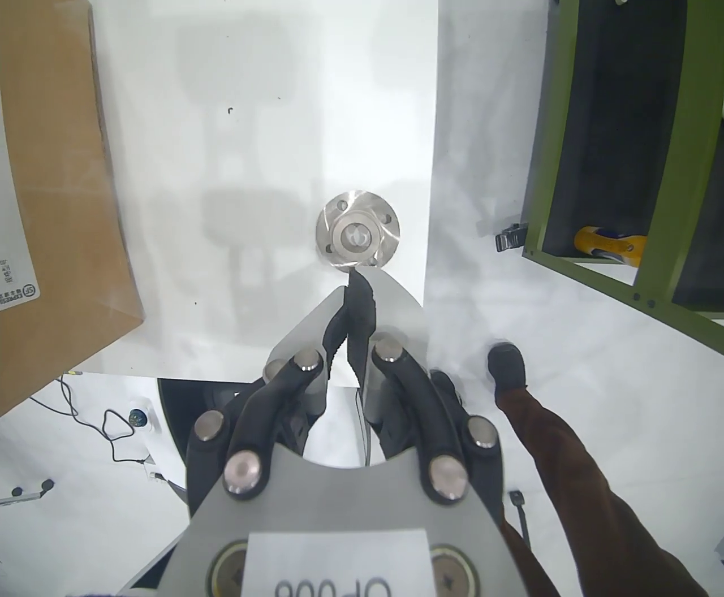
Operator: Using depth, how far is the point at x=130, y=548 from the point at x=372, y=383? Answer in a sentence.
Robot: I'd say 251.4 centimeters.
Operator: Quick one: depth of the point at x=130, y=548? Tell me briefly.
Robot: About 148.3 centimeters from the camera.
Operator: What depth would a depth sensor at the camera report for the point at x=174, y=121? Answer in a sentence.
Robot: The point at x=174, y=121 sits about 17.3 centimeters away.
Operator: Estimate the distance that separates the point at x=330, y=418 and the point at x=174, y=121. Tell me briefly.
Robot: Somewhere around 61.8 centimeters.
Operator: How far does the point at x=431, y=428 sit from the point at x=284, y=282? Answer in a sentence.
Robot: The distance is about 16.1 centimeters.
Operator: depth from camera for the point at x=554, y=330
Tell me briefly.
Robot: About 85.9 centimeters from the camera.
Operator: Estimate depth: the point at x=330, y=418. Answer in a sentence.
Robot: The depth is 62.5 centimeters.
